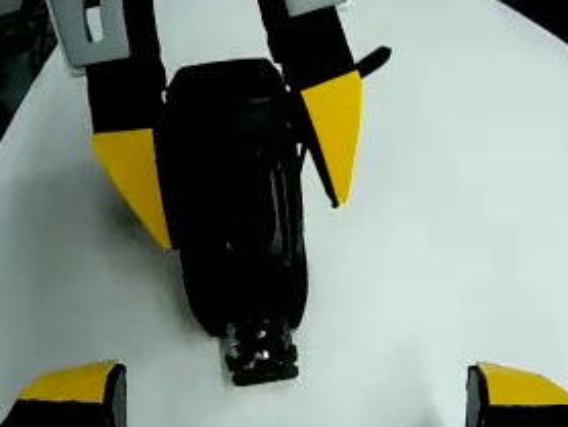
the point at (421, 33) distance from lens	34.0 cm
additional distance the point at (532, 86) beyond the point at (438, 307)	10.6 cm
the point at (317, 342) range from camera	16.7 cm
the point at (317, 342) to the point at (242, 425) straight line	4.5 cm
camera-to-point at (285, 364) distance	15.0 cm
the point at (242, 425) depth value	14.4 cm
